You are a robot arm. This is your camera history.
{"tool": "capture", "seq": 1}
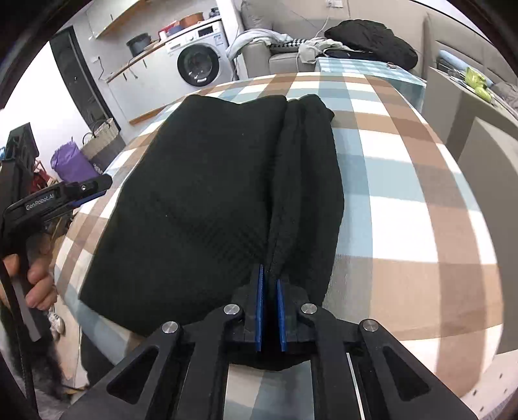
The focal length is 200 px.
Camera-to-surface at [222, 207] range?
6.5 inches
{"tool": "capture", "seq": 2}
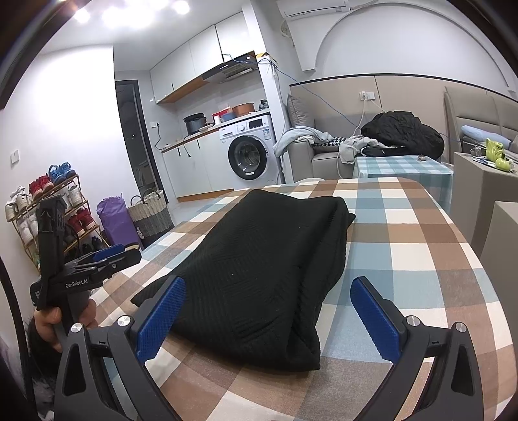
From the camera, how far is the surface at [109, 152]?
64.3 inches
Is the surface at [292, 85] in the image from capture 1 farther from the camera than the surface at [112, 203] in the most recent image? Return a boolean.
false
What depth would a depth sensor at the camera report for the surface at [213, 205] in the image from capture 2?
27.3 inches
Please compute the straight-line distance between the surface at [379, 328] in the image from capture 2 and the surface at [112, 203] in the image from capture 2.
76.3 inches
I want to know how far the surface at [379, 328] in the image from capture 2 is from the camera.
2.9 inches
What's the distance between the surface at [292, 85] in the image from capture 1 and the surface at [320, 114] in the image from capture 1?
12.1 inches
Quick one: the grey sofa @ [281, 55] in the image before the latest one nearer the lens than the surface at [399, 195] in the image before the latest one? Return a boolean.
false
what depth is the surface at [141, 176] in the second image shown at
122.1 inches
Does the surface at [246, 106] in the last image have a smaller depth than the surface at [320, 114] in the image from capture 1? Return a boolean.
false
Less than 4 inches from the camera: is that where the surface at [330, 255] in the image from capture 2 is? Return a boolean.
false
